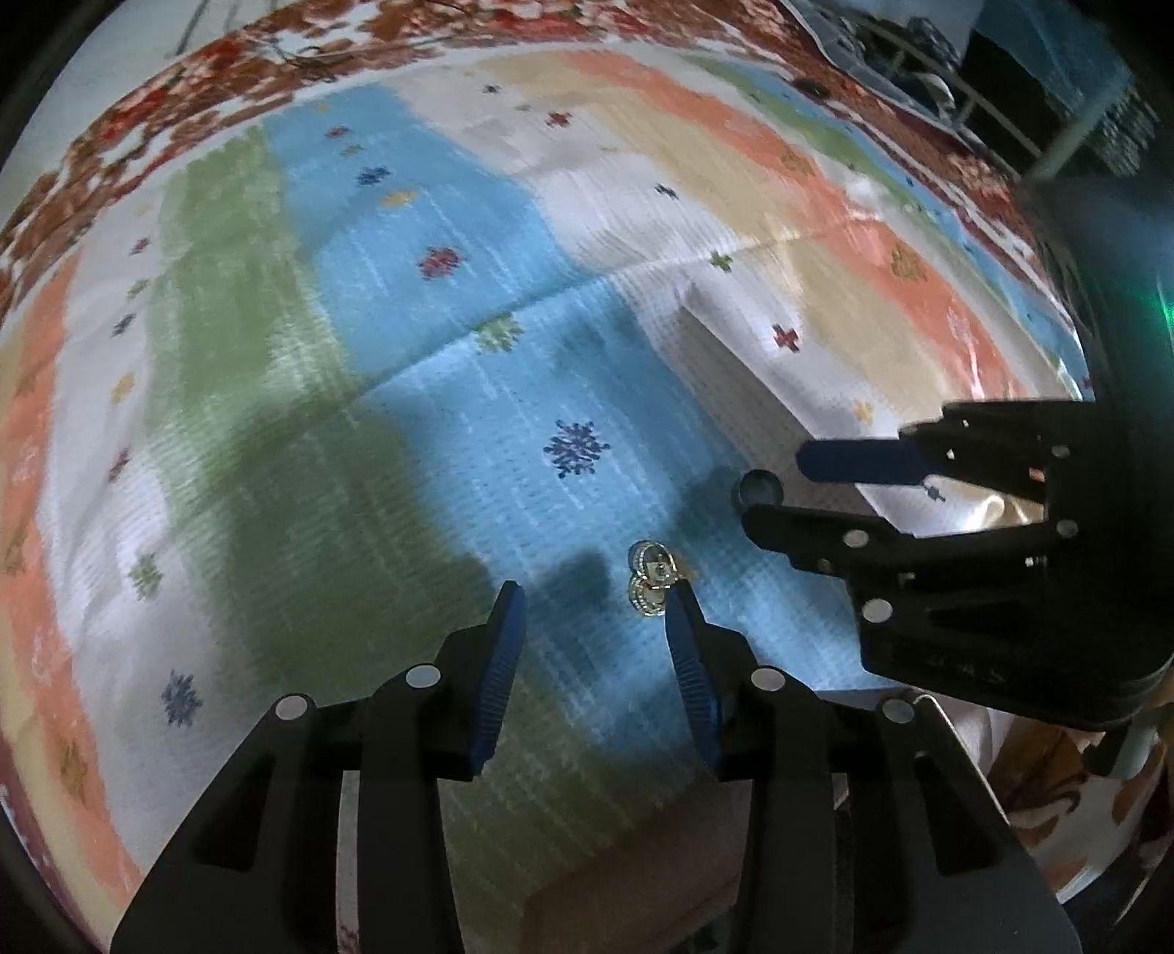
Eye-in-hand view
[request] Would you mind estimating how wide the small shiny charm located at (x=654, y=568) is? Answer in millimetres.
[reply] 19 millimeters
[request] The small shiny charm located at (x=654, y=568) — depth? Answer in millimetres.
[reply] 160 millimeters
